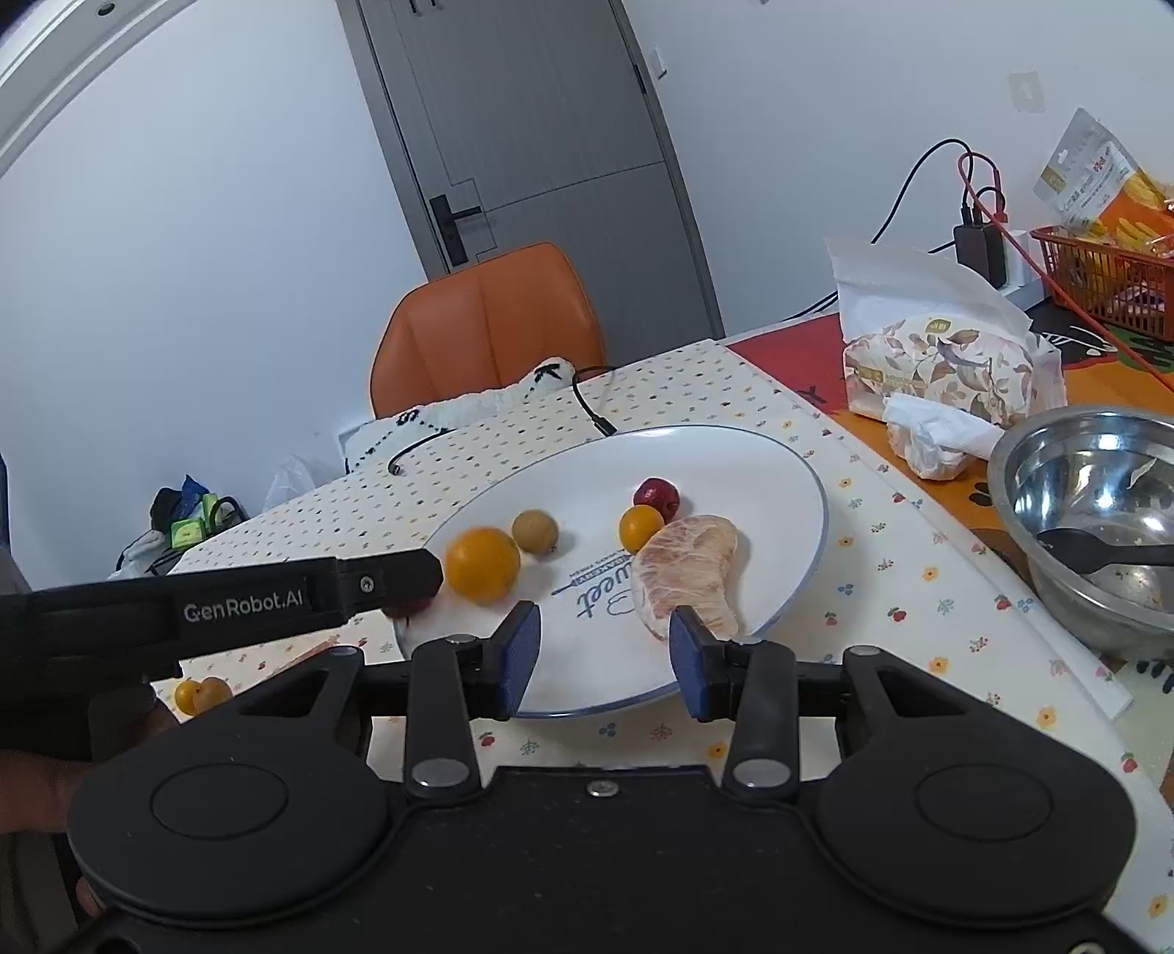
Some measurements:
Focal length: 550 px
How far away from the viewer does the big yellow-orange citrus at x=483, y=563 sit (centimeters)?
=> 25.2 centimeters, roughly.
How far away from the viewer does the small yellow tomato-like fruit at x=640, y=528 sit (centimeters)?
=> 27.2 centimeters, roughly.
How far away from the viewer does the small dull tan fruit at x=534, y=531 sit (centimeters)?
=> 29.4 centimeters, roughly.
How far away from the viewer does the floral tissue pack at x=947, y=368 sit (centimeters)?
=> 26.8 centimeters, roughly.
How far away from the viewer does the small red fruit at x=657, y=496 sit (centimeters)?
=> 28.9 centimeters, roughly.
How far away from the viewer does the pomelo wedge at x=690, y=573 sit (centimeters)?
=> 23.0 centimeters, roughly.
